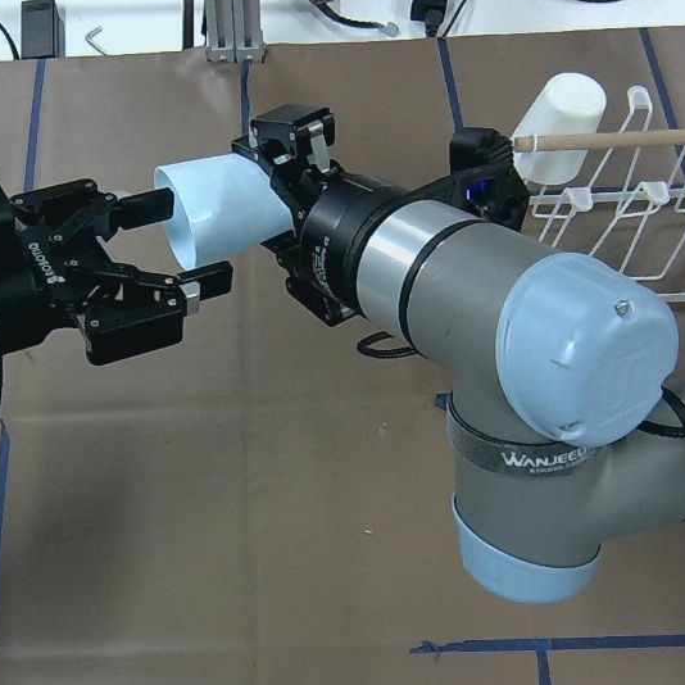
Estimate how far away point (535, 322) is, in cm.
38.3
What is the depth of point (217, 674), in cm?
77.8
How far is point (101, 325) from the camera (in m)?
0.504
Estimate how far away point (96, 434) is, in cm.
87.8
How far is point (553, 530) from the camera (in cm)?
45.1
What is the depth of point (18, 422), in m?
0.894
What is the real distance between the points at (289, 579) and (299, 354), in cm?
23.1
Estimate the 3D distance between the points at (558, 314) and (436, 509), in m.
0.475
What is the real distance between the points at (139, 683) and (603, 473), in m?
0.471
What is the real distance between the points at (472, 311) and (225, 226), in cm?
22.5
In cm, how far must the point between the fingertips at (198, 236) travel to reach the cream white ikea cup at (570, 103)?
43.8
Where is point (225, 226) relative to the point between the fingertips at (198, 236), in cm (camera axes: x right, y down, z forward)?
1.7, -0.8, 0.7
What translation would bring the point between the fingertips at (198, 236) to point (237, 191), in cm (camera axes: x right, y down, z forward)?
2.6, -3.1, 0.5
